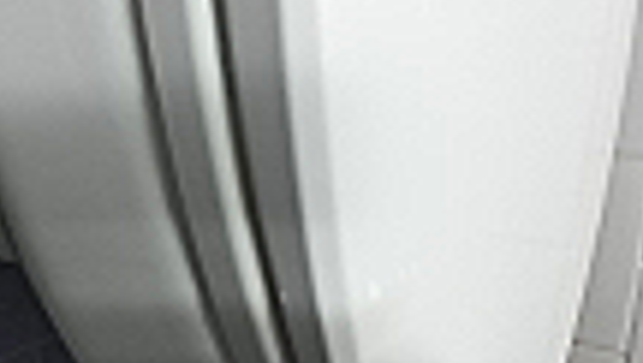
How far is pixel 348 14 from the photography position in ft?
0.363

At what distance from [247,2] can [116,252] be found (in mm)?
69

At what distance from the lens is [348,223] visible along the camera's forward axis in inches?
4.66

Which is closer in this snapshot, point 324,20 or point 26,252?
point 324,20

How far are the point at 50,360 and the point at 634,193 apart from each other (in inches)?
22.47

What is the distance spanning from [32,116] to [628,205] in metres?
0.423

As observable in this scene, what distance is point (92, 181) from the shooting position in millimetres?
123

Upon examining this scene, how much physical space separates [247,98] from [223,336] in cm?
6.3

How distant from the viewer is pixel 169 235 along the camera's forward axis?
0.123 m

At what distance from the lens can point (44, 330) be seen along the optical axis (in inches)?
21.08

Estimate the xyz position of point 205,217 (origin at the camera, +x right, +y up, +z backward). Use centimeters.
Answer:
(-2.6, -0.8, -11.7)

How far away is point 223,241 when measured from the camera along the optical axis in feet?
0.385

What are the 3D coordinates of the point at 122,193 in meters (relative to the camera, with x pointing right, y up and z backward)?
(-0.046, -0.003, -0.122)

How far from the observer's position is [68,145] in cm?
12.2

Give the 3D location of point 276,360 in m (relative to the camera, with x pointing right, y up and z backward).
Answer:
(-0.011, -0.044, -0.128)

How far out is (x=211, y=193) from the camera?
113 mm

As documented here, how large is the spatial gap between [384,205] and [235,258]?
0.039 metres

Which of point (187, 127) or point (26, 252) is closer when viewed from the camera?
point (187, 127)

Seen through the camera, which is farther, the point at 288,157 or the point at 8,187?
the point at 8,187

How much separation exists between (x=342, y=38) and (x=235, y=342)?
0.077m

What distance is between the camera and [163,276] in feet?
0.421
